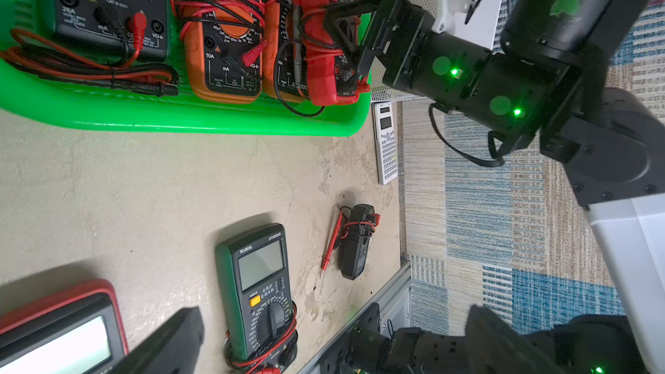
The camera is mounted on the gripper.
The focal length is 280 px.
Is the big red multimeter at (34, 358) sitting left or right of the dark green multimeter at (250, 257) in the photo? Left.
quick depth q: does the big red multimeter at (34, 358) need to go farther from the cam or closer to the cam to get to the dark green multimeter at (250, 257)? Farther.
To put the big red multimeter at (34, 358) at the dark green multimeter at (250, 257), which way in the frame must it move? Answer with up or down. Up.
